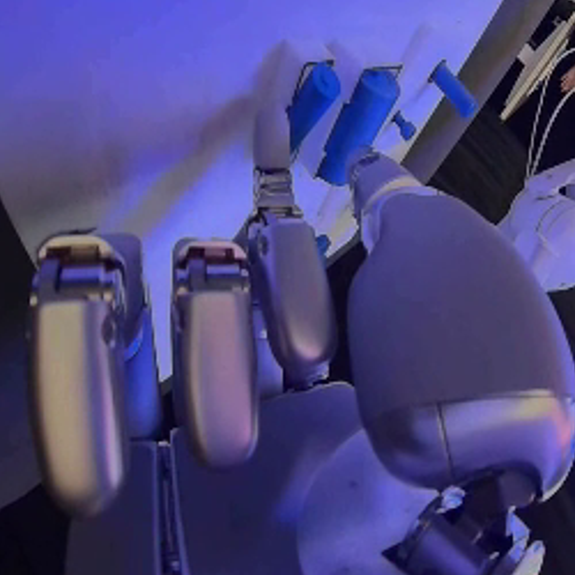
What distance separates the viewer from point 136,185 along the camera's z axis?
0.385ft

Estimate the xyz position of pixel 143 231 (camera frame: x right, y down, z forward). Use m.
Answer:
(-0.070, -0.019, 0.141)

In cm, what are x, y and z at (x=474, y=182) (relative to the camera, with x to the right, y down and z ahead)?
(120.7, -50.6, 169.9)

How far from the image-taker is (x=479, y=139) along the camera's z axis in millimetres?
1791

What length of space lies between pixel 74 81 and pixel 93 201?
0.143 ft

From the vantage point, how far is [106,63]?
73mm

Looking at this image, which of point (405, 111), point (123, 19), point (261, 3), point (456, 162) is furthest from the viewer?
point (456, 162)

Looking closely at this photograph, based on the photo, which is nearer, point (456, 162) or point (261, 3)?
point (261, 3)

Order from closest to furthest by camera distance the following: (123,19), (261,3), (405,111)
(123,19), (261,3), (405,111)

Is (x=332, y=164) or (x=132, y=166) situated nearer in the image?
(x=132, y=166)

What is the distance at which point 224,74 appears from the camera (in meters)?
0.10

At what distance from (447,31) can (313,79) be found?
16.2cm

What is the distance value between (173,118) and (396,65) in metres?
0.12

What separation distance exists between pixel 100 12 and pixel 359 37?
0.12m

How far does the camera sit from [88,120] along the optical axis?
0.269 feet

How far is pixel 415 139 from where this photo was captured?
349 millimetres

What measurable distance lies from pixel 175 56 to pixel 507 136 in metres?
2.55

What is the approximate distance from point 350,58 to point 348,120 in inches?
1.07

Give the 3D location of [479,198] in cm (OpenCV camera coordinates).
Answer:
(120.7, -41.0, 166.4)

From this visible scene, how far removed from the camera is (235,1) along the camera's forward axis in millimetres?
83

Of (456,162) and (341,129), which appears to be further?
(456,162)

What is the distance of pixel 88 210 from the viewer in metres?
0.11

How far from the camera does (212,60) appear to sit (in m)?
0.10
